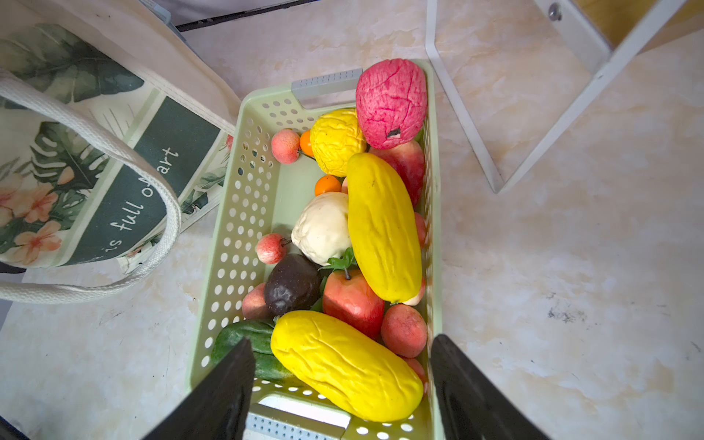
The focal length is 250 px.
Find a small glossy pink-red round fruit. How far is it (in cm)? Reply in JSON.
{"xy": [270, 248], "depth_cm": 27.9}
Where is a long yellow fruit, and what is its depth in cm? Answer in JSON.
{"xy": [382, 219], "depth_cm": 19.1}
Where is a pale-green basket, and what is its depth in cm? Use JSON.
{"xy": [267, 190], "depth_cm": 31.7}
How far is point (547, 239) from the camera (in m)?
0.229
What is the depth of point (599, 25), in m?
0.108
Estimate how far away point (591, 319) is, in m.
0.205
